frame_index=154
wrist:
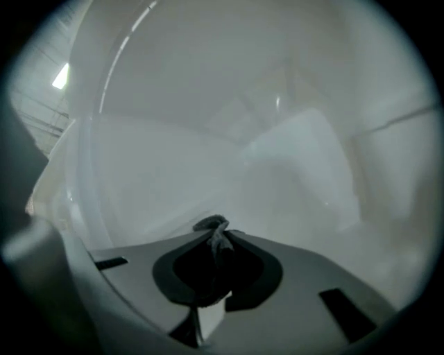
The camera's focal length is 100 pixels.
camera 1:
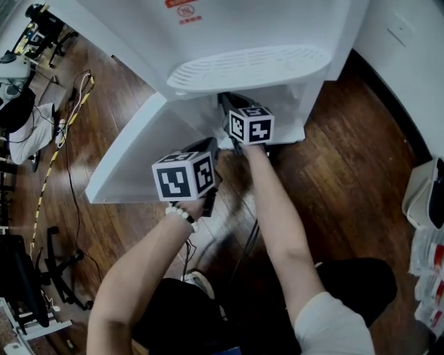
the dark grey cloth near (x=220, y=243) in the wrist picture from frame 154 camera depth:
9cm
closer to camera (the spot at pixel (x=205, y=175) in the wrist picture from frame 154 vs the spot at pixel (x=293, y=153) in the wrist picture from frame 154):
The spot at pixel (x=293, y=153) in the wrist picture from frame 154
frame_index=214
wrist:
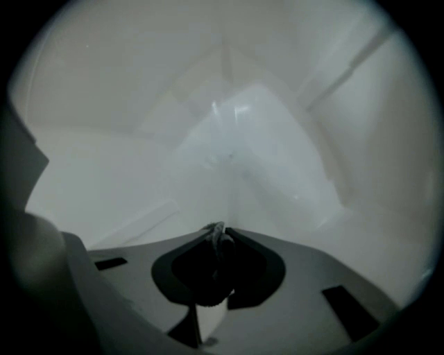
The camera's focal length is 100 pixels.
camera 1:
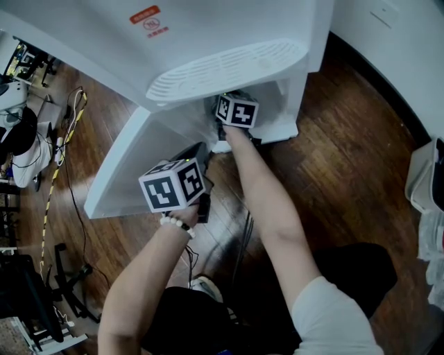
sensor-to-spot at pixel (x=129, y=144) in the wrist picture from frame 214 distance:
12cm
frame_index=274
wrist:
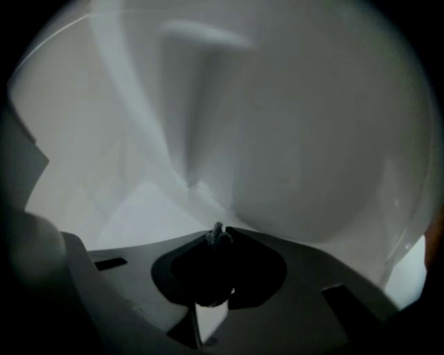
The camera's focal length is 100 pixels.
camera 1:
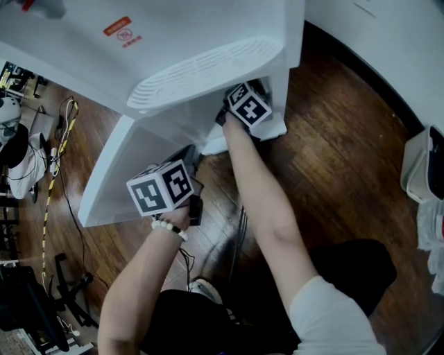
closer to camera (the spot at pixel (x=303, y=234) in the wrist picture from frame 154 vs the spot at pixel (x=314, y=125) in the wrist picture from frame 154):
The spot at pixel (x=314, y=125) in the wrist picture from frame 154
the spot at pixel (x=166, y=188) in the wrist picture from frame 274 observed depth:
12cm
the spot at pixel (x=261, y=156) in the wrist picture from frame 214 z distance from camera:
10cm
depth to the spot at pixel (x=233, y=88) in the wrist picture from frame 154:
13cm
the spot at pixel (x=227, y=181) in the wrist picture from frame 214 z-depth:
11cm
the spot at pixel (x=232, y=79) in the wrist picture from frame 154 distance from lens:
13cm
